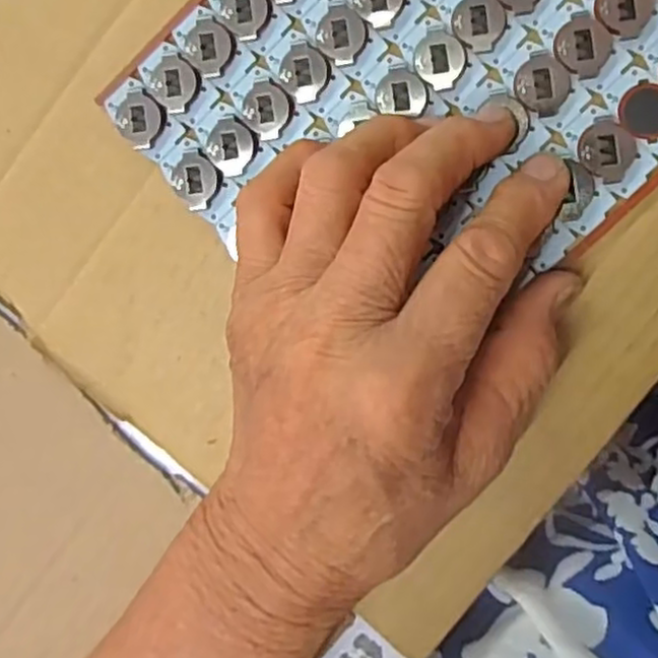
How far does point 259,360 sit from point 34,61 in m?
0.147

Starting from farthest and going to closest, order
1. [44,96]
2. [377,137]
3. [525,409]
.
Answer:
[44,96]
[525,409]
[377,137]

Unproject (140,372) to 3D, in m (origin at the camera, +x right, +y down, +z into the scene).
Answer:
(-0.068, 0.012, 0.278)

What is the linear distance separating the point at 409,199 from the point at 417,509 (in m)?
0.088

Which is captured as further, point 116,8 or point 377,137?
point 116,8

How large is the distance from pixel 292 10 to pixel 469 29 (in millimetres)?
62

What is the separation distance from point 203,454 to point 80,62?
0.492ft

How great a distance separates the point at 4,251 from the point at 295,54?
134 millimetres

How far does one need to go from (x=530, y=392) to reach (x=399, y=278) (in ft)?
0.197

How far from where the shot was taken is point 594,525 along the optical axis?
0.277 m

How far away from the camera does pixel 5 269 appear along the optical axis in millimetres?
280

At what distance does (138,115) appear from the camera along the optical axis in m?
0.251

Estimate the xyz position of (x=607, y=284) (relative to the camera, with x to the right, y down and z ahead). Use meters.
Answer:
(0.093, -0.016, 0.239)

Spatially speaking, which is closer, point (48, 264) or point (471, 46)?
point (471, 46)

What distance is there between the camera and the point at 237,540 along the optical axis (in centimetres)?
24.0

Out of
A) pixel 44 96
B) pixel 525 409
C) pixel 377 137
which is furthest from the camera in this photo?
pixel 44 96

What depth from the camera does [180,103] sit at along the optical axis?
248mm

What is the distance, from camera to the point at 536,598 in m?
0.262

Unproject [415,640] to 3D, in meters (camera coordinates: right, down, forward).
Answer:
(0.032, 0.104, 0.284)

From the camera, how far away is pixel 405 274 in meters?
0.201

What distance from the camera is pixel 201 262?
26.3cm

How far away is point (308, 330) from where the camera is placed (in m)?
0.202
